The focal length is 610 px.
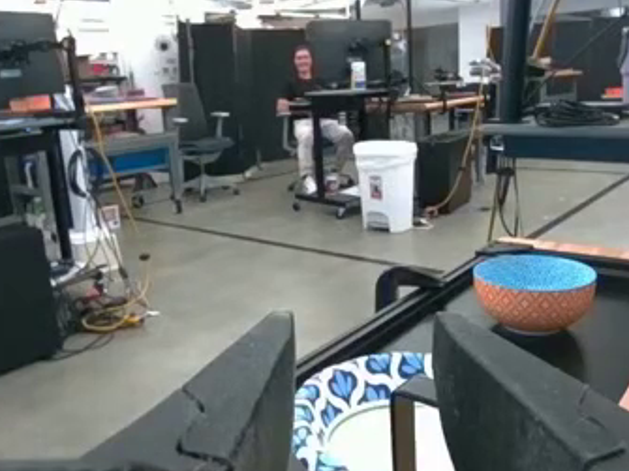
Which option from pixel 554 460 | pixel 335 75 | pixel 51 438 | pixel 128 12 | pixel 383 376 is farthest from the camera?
pixel 128 12

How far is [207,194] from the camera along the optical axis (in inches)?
214.21

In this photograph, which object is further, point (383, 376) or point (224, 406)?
point (383, 376)

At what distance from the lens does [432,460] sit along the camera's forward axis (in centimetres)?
41.8

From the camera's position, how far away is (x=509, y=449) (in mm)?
74

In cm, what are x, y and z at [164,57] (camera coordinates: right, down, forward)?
(-134.4, -159.4, 540.5)

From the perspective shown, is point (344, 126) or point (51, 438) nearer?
point (51, 438)

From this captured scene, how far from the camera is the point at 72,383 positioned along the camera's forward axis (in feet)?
7.506

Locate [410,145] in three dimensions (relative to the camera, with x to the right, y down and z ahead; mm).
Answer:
(608, -574, 3881)

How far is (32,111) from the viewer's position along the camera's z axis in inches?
115.78

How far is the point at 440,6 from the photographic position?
214.93 inches

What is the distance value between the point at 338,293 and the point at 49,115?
1676 millimetres

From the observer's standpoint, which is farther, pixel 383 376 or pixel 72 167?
pixel 72 167

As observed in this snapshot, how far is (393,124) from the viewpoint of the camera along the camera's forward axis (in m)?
4.841

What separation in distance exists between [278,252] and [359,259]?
542 millimetres

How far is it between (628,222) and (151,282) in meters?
2.834

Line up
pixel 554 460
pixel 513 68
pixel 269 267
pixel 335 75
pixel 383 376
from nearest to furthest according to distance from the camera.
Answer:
pixel 554 460 → pixel 383 376 → pixel 513 68 → pixel 269 267 → pixel 335 75

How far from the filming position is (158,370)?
238.5 cm

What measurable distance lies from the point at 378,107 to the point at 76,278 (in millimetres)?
2592

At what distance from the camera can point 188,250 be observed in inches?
154.69

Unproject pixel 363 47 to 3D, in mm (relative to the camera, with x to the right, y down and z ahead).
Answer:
(362, -1400, 4530)

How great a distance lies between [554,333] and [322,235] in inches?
138.01

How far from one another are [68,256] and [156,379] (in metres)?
1.197
